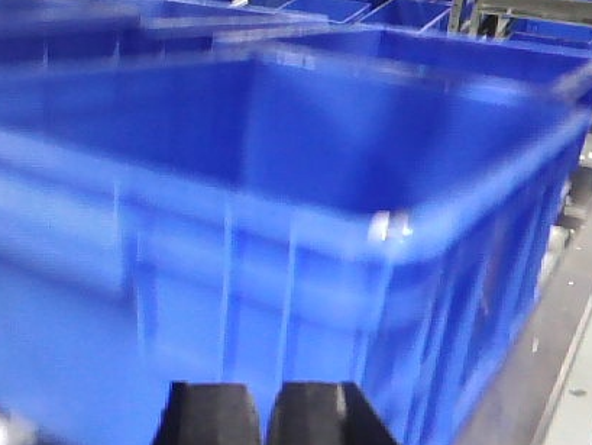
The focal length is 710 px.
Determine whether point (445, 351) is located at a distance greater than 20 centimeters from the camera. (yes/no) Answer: yes
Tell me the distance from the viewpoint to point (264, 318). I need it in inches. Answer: 11 inches
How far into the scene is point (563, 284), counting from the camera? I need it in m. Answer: 0.64 meters
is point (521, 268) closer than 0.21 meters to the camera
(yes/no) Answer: no
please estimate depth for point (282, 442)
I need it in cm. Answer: 10 centimeters
